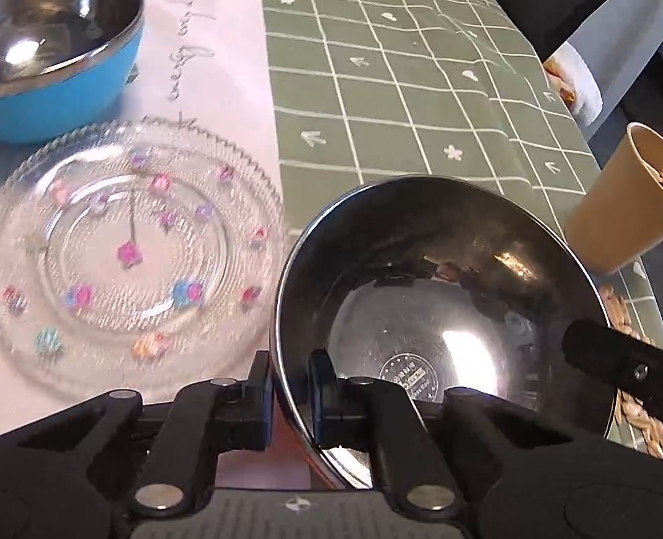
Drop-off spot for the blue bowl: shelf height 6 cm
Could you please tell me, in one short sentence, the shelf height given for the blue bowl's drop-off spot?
The shelf height given is 6 cm.
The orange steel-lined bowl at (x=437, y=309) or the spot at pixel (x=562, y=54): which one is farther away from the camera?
the spot at pixel (x=562, y=54)
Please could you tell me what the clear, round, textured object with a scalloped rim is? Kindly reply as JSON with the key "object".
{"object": "plate"}
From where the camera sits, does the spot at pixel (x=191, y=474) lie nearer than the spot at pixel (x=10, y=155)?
yes
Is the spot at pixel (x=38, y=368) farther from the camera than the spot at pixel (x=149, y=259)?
no
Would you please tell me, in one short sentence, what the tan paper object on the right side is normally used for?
It is a cup, normally used for holding drinks.
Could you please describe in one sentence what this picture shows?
A black gripper reaches over a table covered with patterned cloths, where there are two metal-lined bowls, a clear patterned plate with colourful beads and a brown cup.
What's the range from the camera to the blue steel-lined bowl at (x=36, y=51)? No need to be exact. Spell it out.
twenty-one centimetres
